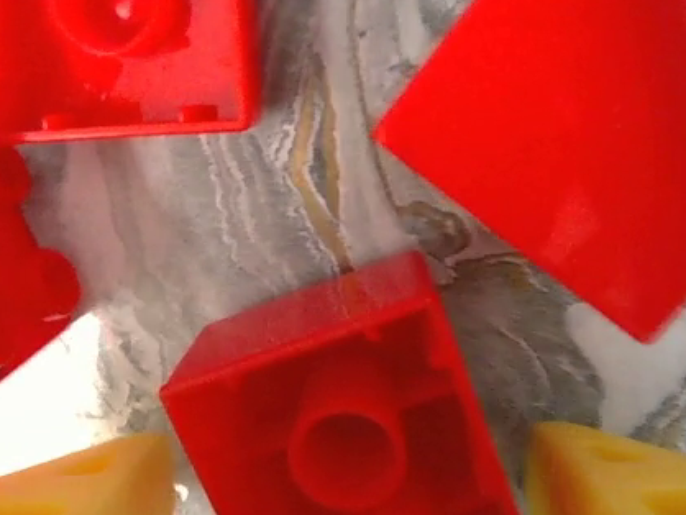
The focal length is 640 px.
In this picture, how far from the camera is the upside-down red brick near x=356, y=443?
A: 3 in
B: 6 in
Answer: A
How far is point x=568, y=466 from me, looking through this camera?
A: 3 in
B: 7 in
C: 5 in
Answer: A
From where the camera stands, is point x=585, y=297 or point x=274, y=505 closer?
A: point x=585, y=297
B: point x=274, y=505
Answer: A
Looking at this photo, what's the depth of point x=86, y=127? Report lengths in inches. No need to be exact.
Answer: 3 in
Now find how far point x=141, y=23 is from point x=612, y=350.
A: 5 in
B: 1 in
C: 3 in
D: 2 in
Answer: C
